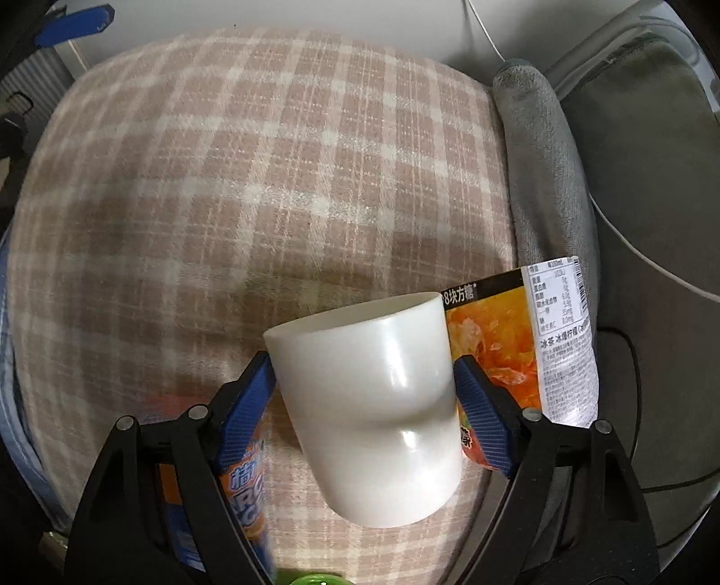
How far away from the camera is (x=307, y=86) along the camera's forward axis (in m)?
0.149

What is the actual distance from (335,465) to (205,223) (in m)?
0.129

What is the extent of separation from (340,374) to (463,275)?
12.0 centimetres

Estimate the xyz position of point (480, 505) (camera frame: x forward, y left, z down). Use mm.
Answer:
(161, -99, 184)

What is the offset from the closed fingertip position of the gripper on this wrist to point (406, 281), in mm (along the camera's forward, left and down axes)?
(27, -24, -38)

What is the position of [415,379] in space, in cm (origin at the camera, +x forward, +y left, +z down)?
(7.8, -1.6, 2.8)

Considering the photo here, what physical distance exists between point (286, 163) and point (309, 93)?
5.9cm

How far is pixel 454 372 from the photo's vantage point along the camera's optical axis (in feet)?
0.333

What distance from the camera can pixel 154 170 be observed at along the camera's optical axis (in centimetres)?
12.0

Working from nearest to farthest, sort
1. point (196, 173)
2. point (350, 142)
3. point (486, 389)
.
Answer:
point (486, 389), point (196, 173), point (350, 142)

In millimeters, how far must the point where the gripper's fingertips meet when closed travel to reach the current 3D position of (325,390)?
54

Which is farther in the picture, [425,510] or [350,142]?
[350,142]

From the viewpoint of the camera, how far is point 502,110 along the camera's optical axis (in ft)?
0.596

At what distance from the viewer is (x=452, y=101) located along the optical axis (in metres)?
0.180

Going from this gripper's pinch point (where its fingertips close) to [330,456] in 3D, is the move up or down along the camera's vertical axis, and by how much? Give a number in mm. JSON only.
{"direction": "down", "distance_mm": 22}

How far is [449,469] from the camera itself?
8.7cm

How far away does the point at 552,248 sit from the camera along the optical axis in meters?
0.157

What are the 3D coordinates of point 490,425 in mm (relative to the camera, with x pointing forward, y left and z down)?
(70, -39, 43)

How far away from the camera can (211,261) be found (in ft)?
0.421

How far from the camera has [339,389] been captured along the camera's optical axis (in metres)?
0.075

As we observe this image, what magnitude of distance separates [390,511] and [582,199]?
0.717 ft

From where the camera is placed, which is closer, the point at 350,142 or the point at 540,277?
the point at 540,277

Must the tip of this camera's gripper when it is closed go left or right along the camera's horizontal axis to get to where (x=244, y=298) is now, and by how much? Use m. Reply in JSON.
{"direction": "left", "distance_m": 0.061}

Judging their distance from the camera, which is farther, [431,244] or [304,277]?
[431,244]

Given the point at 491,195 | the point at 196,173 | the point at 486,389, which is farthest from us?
the point at 491,195

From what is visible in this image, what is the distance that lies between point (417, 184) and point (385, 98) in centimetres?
7.1

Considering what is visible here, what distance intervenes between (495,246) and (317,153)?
13.2 centimetres
